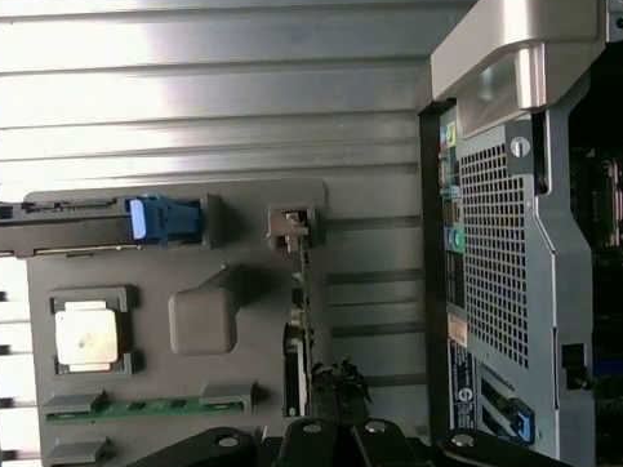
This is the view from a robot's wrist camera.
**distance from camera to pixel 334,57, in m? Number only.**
0.373

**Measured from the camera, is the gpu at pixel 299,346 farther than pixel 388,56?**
no

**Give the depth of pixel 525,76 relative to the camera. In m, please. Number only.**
0.218

